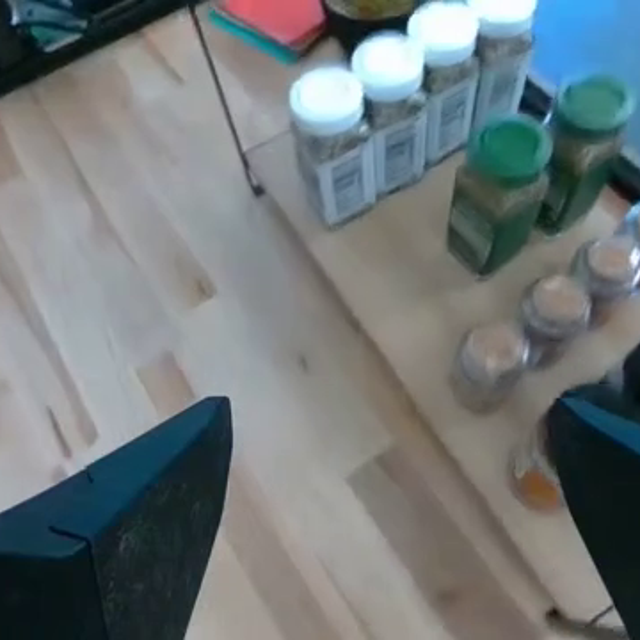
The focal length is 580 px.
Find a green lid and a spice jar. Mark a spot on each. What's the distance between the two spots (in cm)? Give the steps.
Green lid: pixel (509, 153), depth ≈ 31.5 cm
Spice jar: pixel (326, 95), depth ≈ 34.4 cm
Offset in the image plane ≈ 11.0 cm
Depth offset = 34.4 - 31.5 = 2.9 cm
Distance = sqrt(offset in the image plane^2 + depth offset^2) = sqrt(11.0^2 + 2.9^2) = 11.4 cm
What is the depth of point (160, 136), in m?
0.546
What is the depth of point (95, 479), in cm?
7.2
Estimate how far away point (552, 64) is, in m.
1.621
